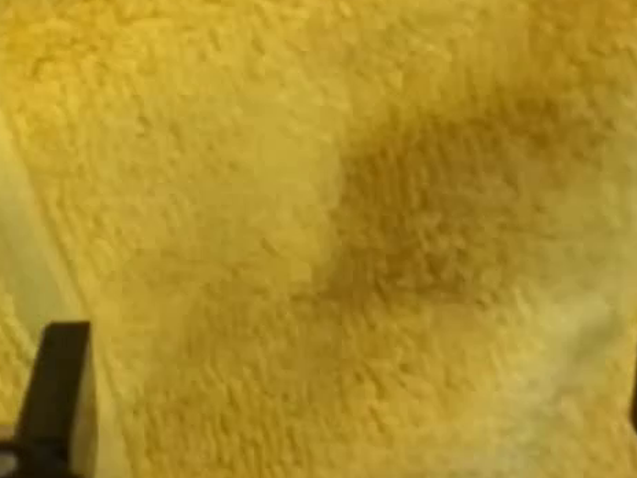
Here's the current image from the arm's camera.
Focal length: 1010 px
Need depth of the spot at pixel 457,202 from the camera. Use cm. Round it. 18 cm
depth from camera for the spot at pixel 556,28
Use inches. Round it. 7 in
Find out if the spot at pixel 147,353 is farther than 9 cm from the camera yes
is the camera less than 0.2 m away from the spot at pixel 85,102 yes
